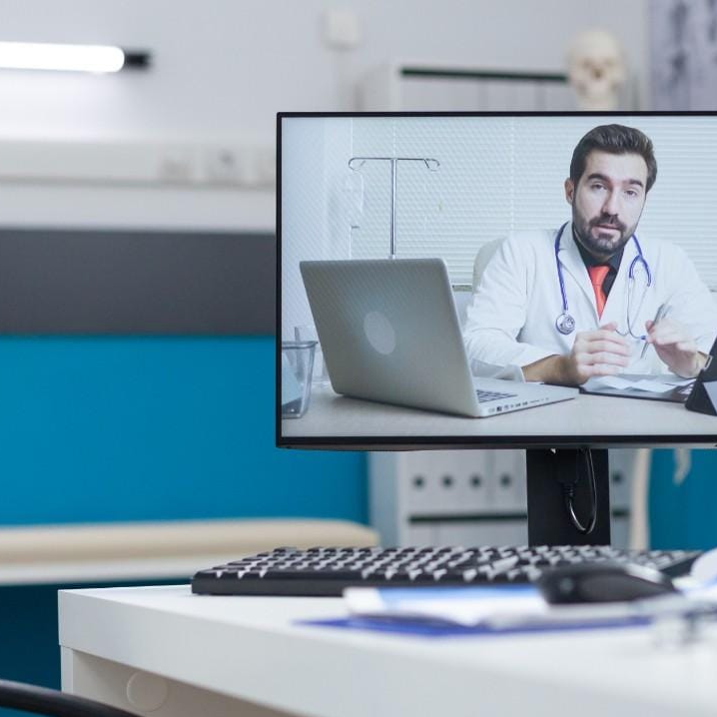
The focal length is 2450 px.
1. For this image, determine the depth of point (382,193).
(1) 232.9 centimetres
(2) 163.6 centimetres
1
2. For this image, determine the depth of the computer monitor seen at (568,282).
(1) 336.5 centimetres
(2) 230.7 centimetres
2
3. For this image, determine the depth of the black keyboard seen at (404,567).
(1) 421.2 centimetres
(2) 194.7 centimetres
2
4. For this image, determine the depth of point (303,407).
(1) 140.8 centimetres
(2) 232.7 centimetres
2
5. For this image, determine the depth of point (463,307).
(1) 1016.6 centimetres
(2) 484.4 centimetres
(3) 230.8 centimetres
3
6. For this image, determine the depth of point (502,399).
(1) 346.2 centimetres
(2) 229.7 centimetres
2
